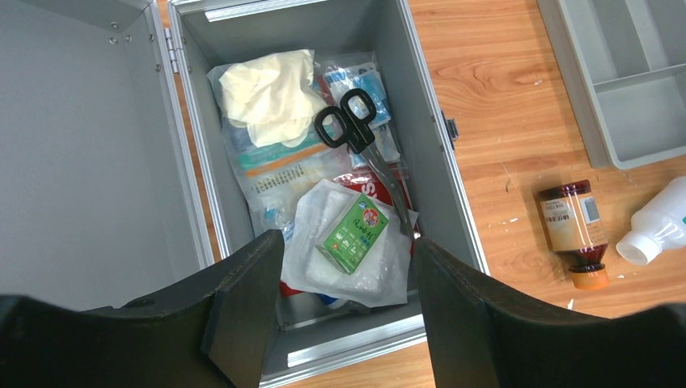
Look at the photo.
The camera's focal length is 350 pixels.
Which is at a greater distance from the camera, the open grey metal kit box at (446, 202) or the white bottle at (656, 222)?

white bottle

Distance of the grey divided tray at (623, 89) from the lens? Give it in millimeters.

379

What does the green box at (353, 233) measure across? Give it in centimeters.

3.3

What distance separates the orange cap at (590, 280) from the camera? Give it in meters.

0.315

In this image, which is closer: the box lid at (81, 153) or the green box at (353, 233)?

box lid

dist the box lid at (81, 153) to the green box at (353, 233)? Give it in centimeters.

18.2

